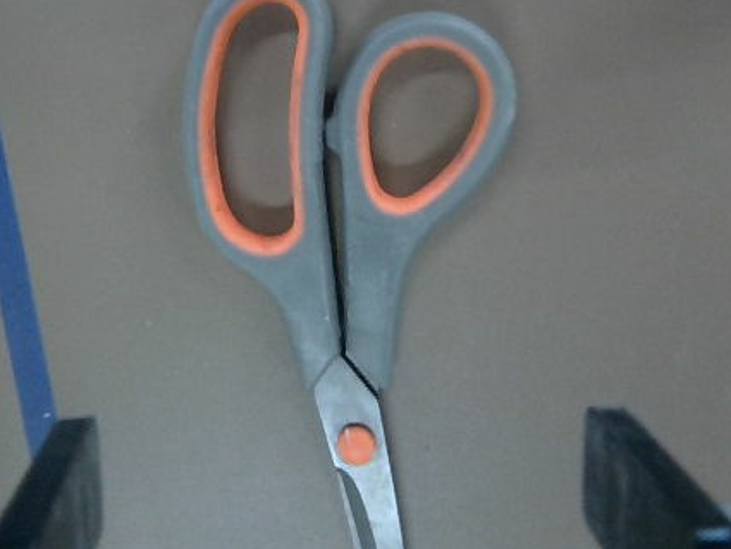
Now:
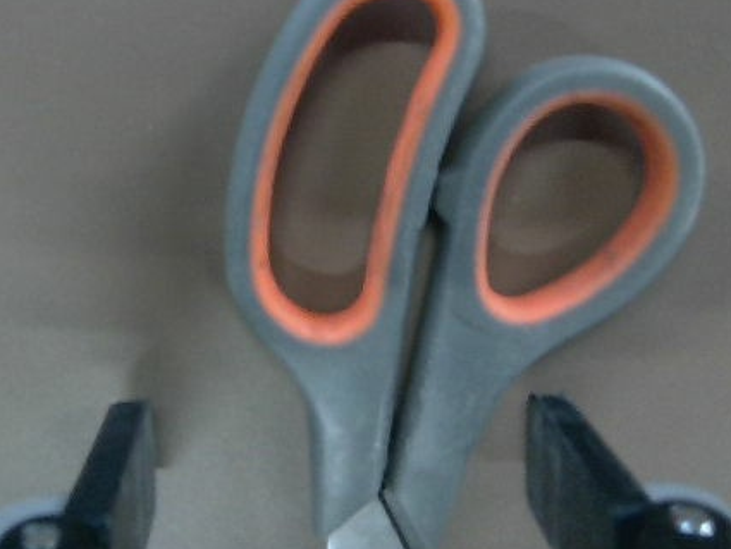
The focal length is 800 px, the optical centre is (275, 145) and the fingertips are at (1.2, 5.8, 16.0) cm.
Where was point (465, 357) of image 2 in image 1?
[371, 245]
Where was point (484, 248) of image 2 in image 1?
[367, 166]
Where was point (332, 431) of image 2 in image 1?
[294, 315]
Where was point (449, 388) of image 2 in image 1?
[366, 269]
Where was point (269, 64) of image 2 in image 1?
[189, 73]
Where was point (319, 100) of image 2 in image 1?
[238, 86]
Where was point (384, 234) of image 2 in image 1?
[293, 172]
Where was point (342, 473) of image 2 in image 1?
[308, 343]
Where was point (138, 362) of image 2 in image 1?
[160, 296]
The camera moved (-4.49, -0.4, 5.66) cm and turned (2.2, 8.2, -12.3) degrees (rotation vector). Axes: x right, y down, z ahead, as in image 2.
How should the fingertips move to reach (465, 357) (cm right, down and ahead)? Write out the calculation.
In image 1: (371, 245)
Lens distortion: small
With the camera's turn undone = (371, 245) rotated by (-2.2, -8.2, 12.3) degrees = (230, 282)
Disparity in x = 230 − 465 = -235 px
Pixels from centre = 230 − 275 = -45 px
Depth = (focal length × move right − pixels from centre × move ahead) / disparity = (800 × (-4.49) − (-45) × 5.66) / (-235) = (-3592 − (-254.7)) / (-235) = -3337.3 / (-235) = 14.2 cm
Right of the camera = (x − centre x) × depth / focal length = (465 − 275) × 14.2 / 800 = 3.4 cm
Down from the camera = (y − centre y) × depth / focal length = (357 − 145) × 14.2 / 800 = 3.8 cm
From the fingertips = (right, down, depth) − fingertips = (3.4, 3.8, 14.2) − (1.2, 5.8, 16.0) = (2.2, -2.0, -1.8) cm
If I closed now, would that point be between the fingertips? no
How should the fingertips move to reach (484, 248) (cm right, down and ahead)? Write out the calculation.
In image 1: (367, 166)
Lens distortion: small
With the camera's turn undone = (367, 166) rotated by (-2.2, -8.2, 12.3) degrees = (243, 203)
Disparity in x = 243 − 484 = -241 px
Pixels from centre = 243 − 275 = -32 px
Depth = (focal length × move right − pixels from centre × move ahead) / disparity = (800 × (-4.49) − (-32) × 5.66) / (-241) = (-3592 − (-181.12)) / (-241) = -3410.88 / (-241) = 14.2 cm
Right of the camera = (x − centre x) × depth / focal length = (484 − 275) × 14.2 / 800 = 3.7 cm
Down from the camera = (y − centre y) × depth / focal length = (248 − 145) × 14.2 / 800 = 1.8 cm
From the fingertips = (right, down, depth) − fingertips = (3.7, 1.8, 14.2) − (1.2, 5.8, 16.0) = (2.5, -4.0, -1.8) cm
If I closed now, would that point be between the fingertips? no
